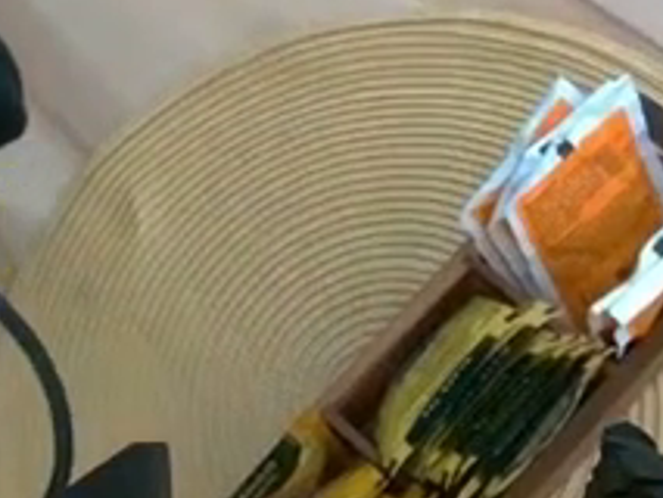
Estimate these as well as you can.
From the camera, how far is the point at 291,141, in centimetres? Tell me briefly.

About 46.5 centimeters from the camera.

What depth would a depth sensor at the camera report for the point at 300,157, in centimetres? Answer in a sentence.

It's 46.1 centimeters away.

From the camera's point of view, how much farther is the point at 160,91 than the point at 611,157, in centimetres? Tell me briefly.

13.3 centimeters, approximately.

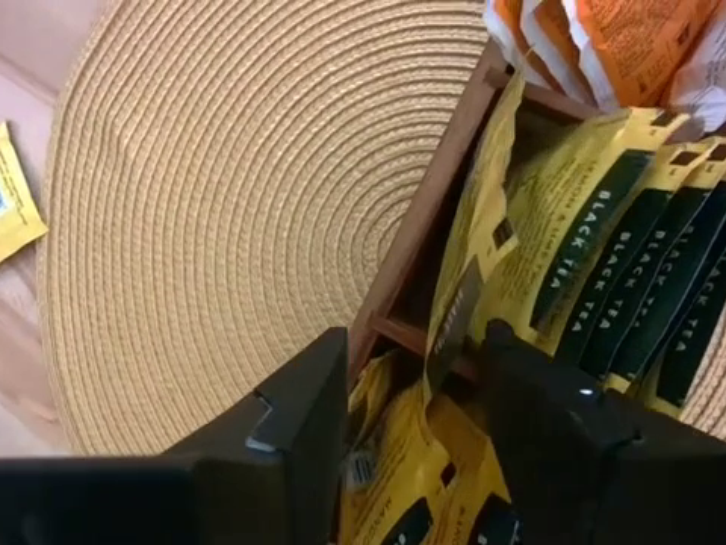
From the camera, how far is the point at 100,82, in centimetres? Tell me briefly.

About 22.4 centimeters from the camera.

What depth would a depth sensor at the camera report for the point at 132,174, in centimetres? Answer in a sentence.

It's 22.1 centimeters away.

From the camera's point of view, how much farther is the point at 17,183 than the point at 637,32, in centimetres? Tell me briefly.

10.7 centimeters, approximately.

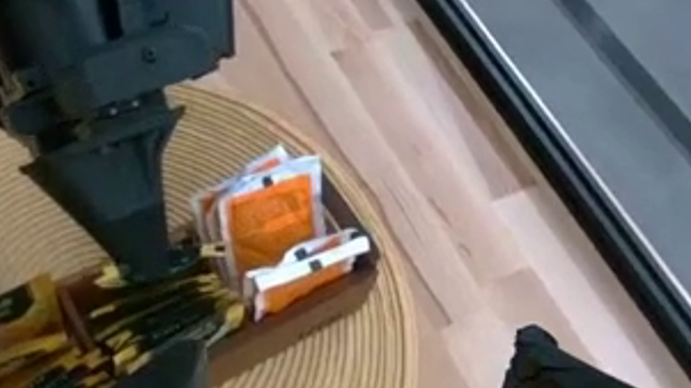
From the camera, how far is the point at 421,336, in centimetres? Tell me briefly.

About 46.4 centimeters from the camera.

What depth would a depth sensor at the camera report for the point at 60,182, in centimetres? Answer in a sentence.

It's 30.8 centimeters away.

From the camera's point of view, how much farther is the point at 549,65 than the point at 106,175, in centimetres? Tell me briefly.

161.0 centimeters, approximately.

